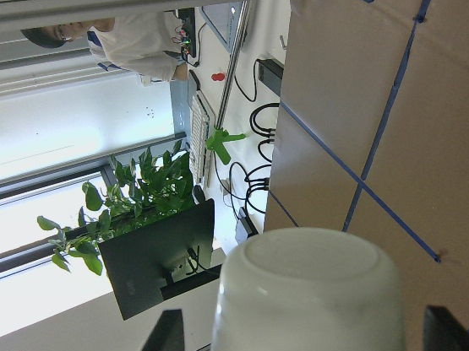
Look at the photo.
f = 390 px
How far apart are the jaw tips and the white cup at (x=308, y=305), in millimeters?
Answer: Something like 49 millimeters.
